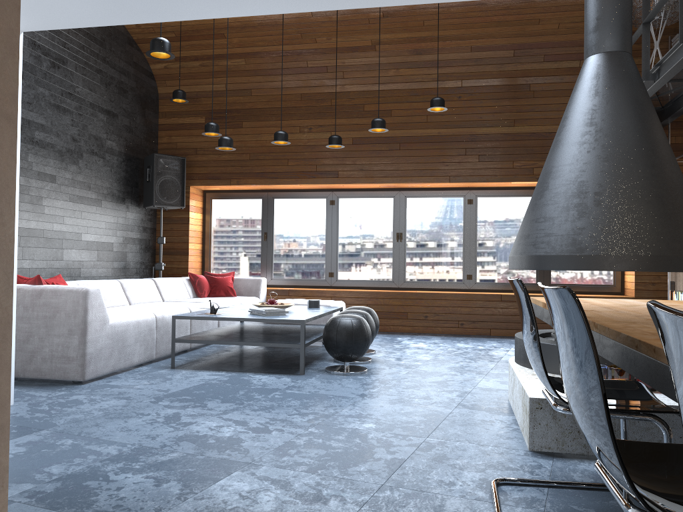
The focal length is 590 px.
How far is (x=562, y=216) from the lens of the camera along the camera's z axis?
3441mm

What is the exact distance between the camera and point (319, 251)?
27.7 feet

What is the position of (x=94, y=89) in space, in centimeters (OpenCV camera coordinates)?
(-291, -194, 696)

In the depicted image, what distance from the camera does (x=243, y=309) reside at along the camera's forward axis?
5691 mm

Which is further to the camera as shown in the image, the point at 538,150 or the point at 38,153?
the point at 538,150

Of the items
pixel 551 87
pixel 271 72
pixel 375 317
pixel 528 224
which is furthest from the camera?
pixel 271 72

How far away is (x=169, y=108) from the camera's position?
8.43 m

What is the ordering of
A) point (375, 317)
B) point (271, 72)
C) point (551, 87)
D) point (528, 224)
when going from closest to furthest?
point (528, 224) → point (375, 317) → point (551, 87) → point (271, 72)

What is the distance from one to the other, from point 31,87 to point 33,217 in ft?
4.27

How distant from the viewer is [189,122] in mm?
8370

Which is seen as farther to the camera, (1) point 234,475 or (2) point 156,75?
(2) point 156,75

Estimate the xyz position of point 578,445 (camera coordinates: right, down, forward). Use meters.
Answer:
(1.10, 0.89, 2.74)

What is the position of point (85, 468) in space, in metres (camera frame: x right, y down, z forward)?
(-1.06, 0.89, 2.45)

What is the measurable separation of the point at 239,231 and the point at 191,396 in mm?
5050

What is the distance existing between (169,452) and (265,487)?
0.63 meters

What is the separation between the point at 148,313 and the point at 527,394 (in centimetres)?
334

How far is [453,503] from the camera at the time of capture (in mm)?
2148

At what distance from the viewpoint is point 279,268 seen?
28.1 ft

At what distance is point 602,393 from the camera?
106 cm

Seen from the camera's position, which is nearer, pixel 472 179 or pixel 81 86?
pixel 81 86

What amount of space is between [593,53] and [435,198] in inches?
176

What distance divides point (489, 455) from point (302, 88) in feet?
20.8

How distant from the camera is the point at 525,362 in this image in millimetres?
3632
